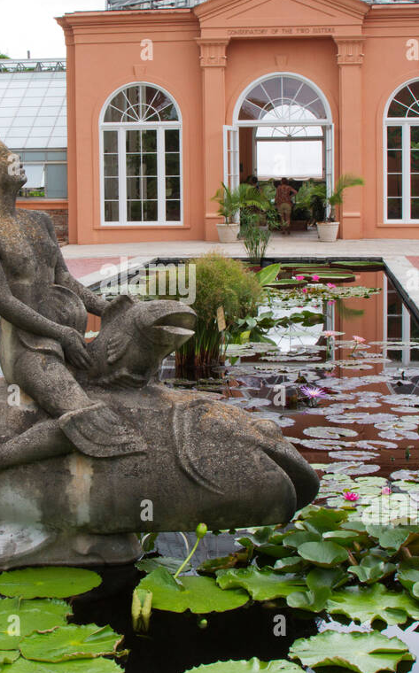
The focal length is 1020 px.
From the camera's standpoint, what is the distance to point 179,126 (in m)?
20.7

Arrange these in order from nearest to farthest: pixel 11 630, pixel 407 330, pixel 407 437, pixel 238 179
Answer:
pixel 11 630 < pixel 407 437 < pixel 407 330 < pixel 238 179

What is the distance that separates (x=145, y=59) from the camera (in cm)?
2051

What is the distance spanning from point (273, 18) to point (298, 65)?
1097 millimetres

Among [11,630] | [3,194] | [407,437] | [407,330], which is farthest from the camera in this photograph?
[407,330]

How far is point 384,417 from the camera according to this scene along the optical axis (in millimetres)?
5644

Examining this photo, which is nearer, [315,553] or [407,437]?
[315,553]

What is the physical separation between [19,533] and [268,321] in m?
5.51

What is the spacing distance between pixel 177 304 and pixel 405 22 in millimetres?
18151

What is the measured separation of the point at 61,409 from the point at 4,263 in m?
0.55

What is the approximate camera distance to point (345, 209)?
2024 cm

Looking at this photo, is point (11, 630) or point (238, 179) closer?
point (11, 630)

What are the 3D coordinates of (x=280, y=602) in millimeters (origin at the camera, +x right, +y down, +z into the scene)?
(218, 825, 3205)

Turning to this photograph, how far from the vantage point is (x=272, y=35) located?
19999mm

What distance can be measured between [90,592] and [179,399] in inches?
27.7

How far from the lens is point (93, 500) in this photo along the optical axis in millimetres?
3362

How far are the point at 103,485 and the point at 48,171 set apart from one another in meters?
20.4

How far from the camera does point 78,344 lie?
11.6 feet

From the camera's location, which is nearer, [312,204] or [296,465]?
[296,465]

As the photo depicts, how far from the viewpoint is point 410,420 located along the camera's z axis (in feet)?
18.2

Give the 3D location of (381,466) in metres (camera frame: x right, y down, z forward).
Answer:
(0.77, 0.59, 4.69)

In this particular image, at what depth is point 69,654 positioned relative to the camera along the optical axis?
2.74 meters

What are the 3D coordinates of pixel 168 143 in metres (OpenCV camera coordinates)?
(-0.84, -3.95, 20.93)
